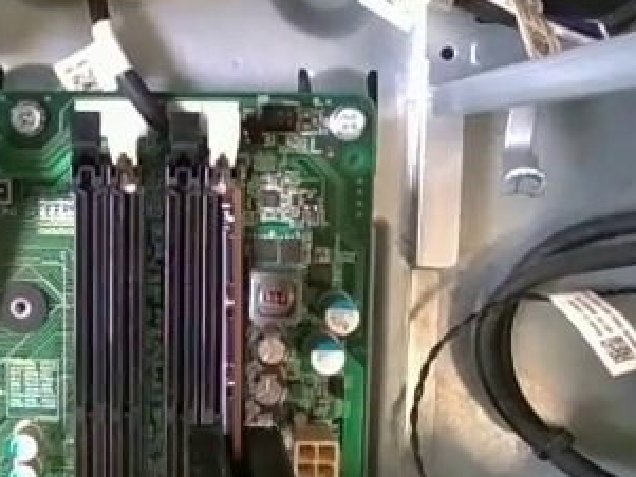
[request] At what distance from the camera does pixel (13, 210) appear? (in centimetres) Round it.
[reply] 18
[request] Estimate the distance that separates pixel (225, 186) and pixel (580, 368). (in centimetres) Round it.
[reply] 11
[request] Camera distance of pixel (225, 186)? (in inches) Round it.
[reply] 7
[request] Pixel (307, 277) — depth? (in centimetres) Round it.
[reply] 19
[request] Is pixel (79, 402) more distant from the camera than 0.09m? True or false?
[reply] true
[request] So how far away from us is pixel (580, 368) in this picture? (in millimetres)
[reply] 224
